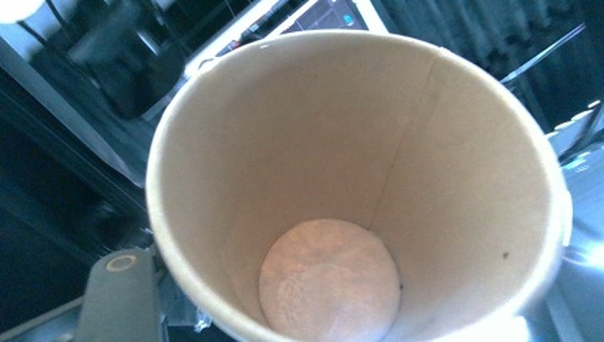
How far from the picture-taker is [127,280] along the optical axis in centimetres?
6.1

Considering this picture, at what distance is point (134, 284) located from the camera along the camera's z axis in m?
0.060

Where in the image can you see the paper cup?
(356, 185)
